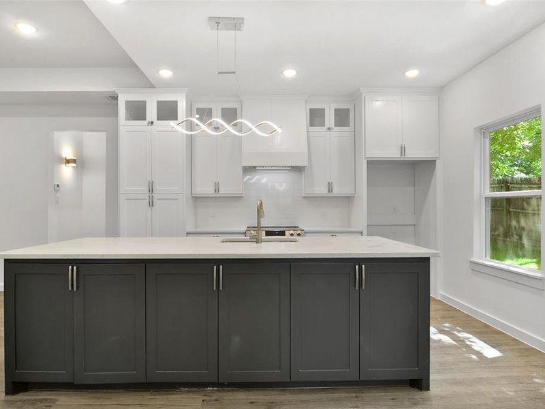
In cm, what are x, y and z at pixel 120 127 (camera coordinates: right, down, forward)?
(-189, -96, 445)

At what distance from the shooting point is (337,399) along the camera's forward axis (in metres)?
2.21

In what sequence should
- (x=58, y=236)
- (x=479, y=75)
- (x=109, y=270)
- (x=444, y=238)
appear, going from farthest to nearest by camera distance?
(x=58, y=236) → (x=444, y=238) → (x=479, y=75) → (x=109, y=270)

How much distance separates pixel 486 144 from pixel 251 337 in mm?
3268

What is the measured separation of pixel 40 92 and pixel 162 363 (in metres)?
3.96

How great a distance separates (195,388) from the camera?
2.31 meters

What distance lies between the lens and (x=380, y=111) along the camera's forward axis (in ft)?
15.1

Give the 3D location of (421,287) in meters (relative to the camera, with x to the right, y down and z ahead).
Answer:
(0.94, 0.52, 2.31)

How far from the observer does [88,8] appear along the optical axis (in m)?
2.94

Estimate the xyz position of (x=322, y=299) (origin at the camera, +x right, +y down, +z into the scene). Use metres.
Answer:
(0.32, 0.60, 2.29)

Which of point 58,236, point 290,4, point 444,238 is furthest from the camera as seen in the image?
point 58,236

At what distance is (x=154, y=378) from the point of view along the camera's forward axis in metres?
2.24

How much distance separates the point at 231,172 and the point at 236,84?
45.1 inches

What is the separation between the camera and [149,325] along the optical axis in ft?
7.35

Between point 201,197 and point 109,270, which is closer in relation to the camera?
point 109,270

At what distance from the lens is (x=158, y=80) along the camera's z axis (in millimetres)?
4226

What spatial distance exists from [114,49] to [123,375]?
3318 millimetres

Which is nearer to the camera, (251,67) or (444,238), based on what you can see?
(251,67)

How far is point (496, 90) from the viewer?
3575mm

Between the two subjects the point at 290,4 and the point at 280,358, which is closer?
the point at 280,358

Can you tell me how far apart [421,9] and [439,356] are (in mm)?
2668

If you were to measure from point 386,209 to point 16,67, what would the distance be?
5.21 m

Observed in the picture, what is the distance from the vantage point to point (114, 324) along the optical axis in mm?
2234
